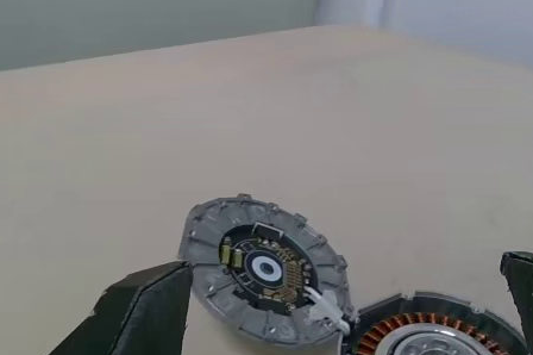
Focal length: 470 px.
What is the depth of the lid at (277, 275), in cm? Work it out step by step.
Actual size ≈ 8.3 cm
Edges: (181, 244), (348, 298)
Size in pixels = √((348 − 181)² + (298 − 244)²) = 176 px
Depth = focal length × actual size / size in pixels = 470 × 8.3 / 176 = 22.2 cm
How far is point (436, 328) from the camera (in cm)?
21.9
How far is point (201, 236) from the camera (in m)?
0.211
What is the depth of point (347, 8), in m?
1.085
